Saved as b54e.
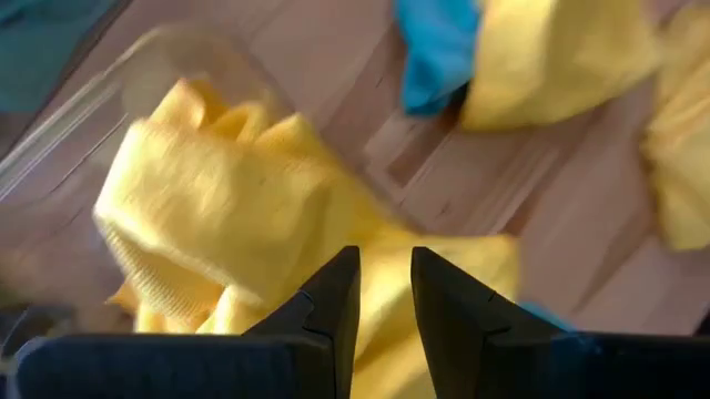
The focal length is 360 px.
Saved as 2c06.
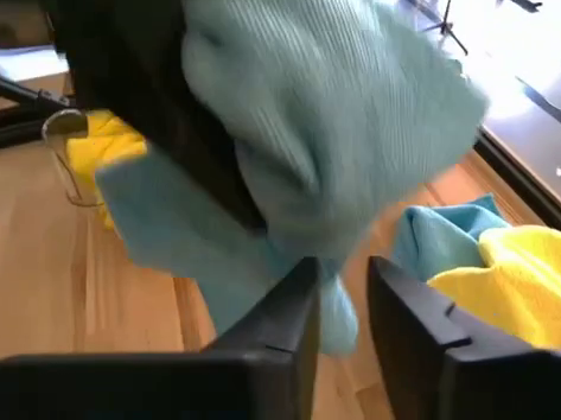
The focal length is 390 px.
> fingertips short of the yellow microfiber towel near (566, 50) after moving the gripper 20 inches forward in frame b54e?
no
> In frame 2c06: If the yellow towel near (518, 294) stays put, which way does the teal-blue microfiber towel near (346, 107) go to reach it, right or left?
right
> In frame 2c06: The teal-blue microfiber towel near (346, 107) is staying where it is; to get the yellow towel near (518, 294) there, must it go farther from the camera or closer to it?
closer
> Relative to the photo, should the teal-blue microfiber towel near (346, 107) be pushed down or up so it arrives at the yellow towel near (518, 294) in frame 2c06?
down
